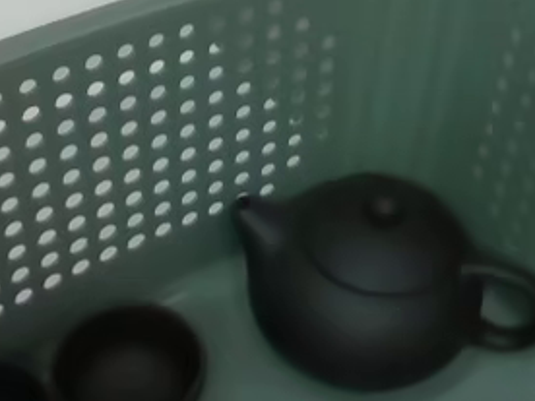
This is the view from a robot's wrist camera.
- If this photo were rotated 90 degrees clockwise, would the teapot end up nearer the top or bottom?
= bottom
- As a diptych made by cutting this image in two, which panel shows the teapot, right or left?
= right
